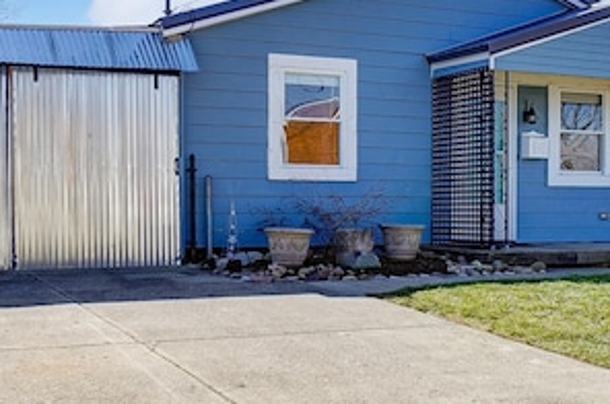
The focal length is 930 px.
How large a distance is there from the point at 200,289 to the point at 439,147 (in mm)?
4992

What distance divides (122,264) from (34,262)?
98 centimetres

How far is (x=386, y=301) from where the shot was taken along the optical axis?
838 cm

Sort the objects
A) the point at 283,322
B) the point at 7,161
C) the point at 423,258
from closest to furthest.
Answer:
the point at 283,322, the point at 7,161, the point at 423,258

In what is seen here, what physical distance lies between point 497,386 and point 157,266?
591cm

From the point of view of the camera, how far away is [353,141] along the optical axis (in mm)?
12065

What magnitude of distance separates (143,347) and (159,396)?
1.27 meters

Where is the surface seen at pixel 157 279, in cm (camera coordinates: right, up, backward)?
(-150, -78, -954)

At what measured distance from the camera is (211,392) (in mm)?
4993

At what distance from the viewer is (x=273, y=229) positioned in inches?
414

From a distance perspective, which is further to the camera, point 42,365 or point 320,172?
point 320,172

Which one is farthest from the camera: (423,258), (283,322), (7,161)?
(423,258)

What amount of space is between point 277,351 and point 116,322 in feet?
4.93

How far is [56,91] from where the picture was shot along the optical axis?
998 centimetres

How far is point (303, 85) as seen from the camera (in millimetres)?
11874

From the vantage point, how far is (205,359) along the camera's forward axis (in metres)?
5.80

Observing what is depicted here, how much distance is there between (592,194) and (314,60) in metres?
4.59

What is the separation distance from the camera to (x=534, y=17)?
1333 centimetres

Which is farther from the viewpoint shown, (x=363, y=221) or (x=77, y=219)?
(x=363, y=221)

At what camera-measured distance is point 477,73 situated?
1208 cm

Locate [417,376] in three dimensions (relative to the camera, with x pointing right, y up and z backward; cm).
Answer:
(65, -100, -551)

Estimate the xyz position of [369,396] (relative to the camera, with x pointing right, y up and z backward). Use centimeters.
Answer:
(34, -101, -500)

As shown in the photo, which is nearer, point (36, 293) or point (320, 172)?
point (36, 293)
